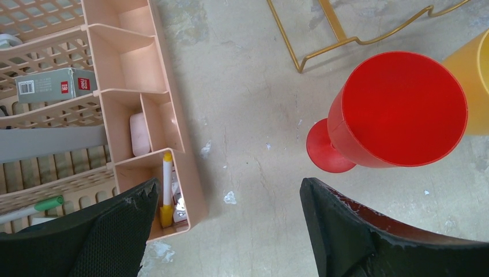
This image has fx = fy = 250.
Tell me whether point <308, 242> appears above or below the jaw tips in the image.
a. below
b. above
a
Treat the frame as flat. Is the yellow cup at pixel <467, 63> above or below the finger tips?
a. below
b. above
b
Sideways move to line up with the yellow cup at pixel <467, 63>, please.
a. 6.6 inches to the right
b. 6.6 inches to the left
a
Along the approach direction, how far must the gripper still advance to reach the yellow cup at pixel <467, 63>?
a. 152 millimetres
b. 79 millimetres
b
